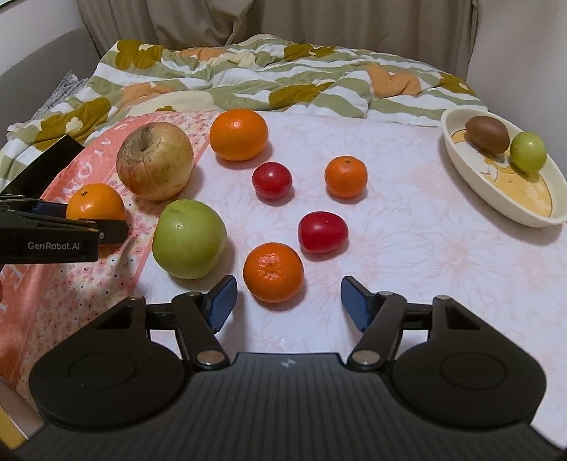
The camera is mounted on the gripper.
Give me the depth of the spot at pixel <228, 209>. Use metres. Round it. 0.22 metres, roughly.
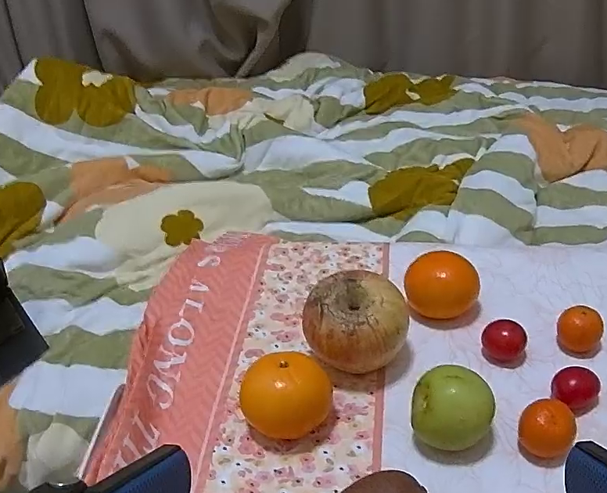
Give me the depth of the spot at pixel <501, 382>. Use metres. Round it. 0.38 metres, roughly.
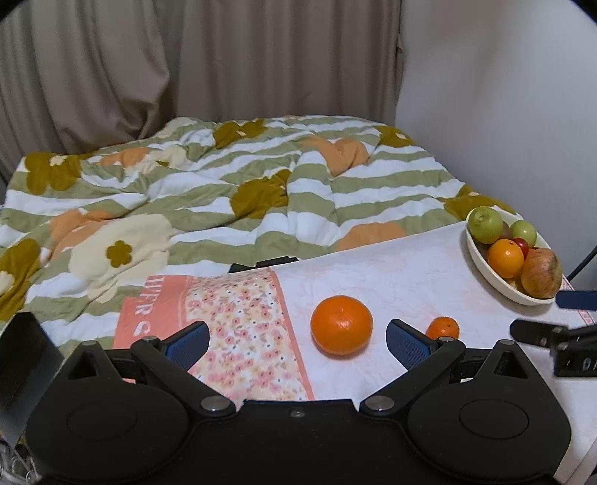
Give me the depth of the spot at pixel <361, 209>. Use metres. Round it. 0.71 metres, roughly.
